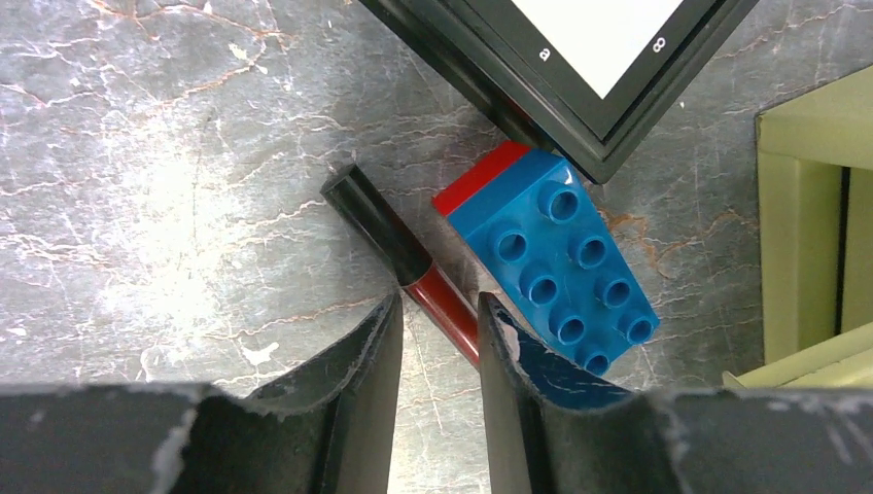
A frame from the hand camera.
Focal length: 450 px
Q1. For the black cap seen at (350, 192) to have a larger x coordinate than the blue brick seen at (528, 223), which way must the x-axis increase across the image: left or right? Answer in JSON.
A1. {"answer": "left"}

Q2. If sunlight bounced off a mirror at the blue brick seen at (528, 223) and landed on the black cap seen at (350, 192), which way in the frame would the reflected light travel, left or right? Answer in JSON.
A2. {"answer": "left"}

